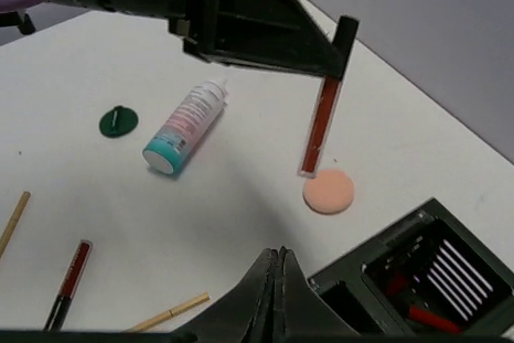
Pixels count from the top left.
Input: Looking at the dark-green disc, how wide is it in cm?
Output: 5.2cm
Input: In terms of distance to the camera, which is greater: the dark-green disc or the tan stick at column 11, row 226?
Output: the dark-green disc
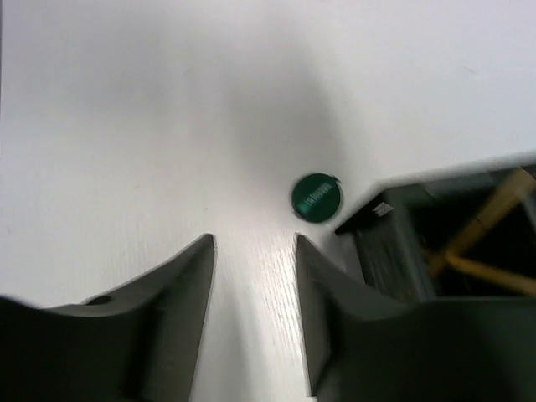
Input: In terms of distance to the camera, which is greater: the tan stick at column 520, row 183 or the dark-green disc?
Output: the dark-green disc
